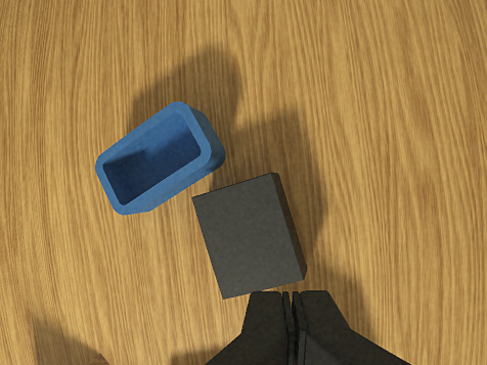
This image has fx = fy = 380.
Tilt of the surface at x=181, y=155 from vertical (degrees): 90
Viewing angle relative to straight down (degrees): 13
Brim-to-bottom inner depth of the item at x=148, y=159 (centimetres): 3.0
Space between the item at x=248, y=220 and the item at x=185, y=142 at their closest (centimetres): 1.4
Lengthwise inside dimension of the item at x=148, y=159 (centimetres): 7.9
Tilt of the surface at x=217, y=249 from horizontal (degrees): 0
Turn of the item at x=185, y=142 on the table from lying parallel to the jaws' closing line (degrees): 31
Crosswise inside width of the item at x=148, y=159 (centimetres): 3.9
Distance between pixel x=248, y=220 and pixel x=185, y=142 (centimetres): 8.8
